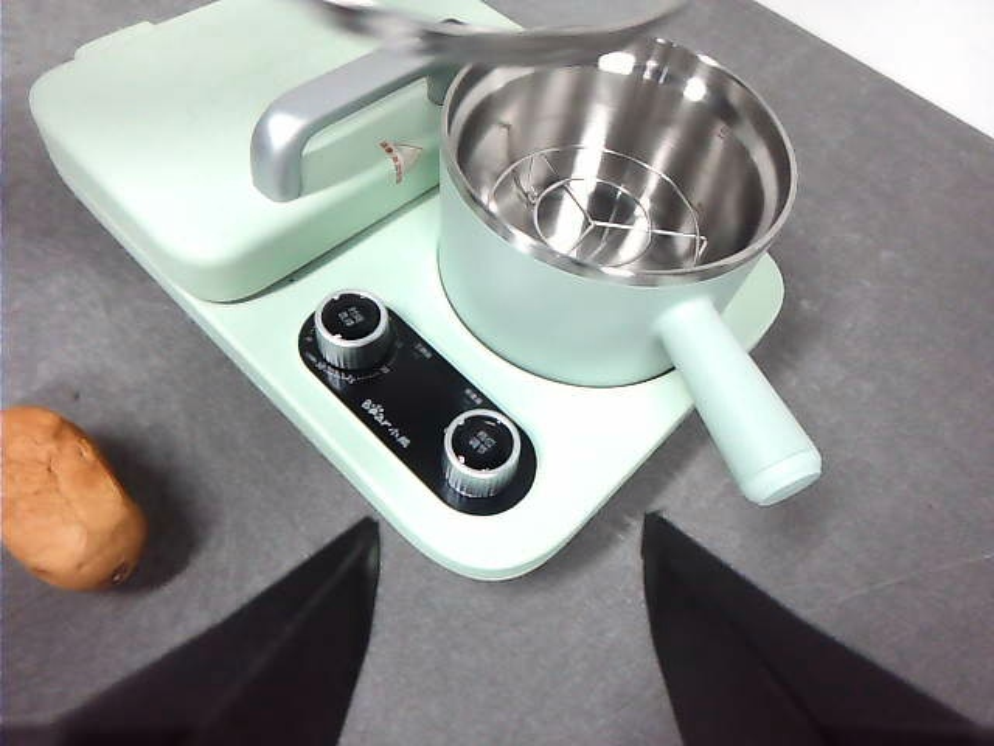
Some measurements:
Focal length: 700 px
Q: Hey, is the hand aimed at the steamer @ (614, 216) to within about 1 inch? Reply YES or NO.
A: NO
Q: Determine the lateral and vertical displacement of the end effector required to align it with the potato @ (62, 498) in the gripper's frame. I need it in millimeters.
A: You'd move 187 millimeters left and 84 millimeters down.
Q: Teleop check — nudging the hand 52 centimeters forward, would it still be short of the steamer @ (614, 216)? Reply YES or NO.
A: NO
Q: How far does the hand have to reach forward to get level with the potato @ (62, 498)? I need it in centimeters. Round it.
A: Roughly 15 centimeters ahead of the tips.
